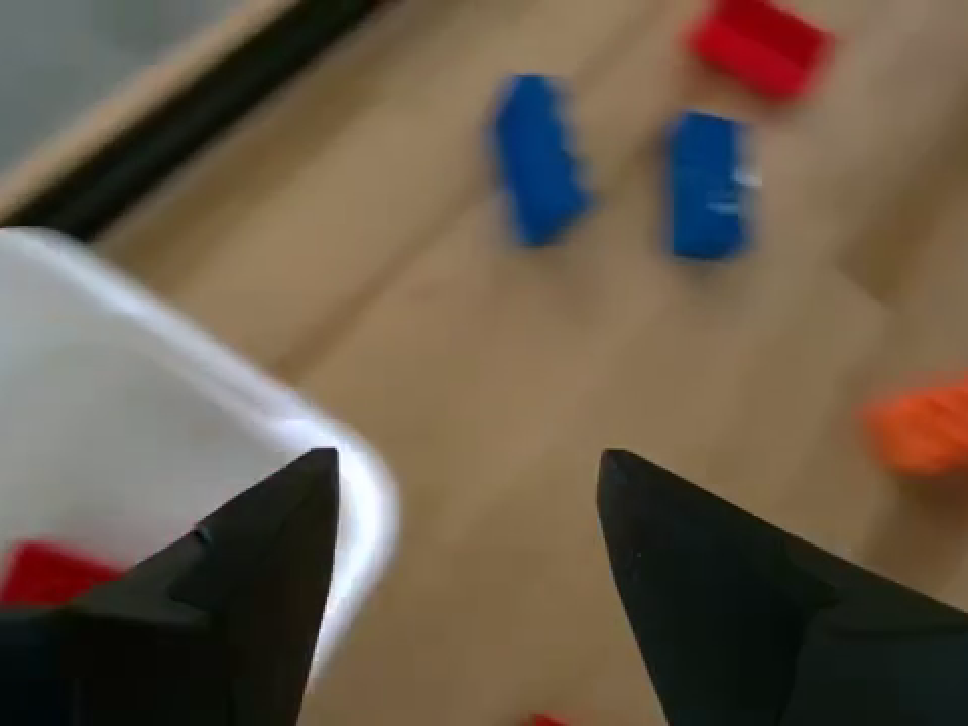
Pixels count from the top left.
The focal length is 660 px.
1. If a robot that mixes up left and right were told to grab the one on the right in this view, which of the red block seen at 749,39 or the blue block seen at 539,164 would it grab?
the blue block
2. From the camera's view, which side of the red block seen at 749,39 faces away from the blue block seen at 539,164, right or left, so a sideways reach there won't hit the blue block seen at 539,164?
right
